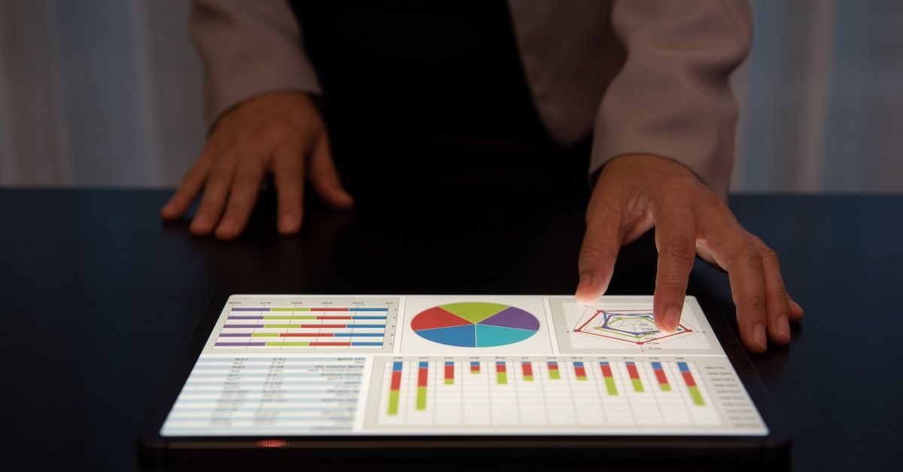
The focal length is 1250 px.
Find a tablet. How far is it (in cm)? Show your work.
Pixel: (460, 381)
Edges: (175, 376), (762, 385)
Apparent size = sqrt((762 - 175)**2 + (385 - 376)**2) = 587 px
Actual size ~ 27.5 cm
Depth = focal length * actual size / apparent size = 1250 * 27.5 / 587 = 58.6 cm
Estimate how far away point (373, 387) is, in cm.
57.8
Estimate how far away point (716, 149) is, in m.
0.83
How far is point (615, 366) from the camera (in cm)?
59.8
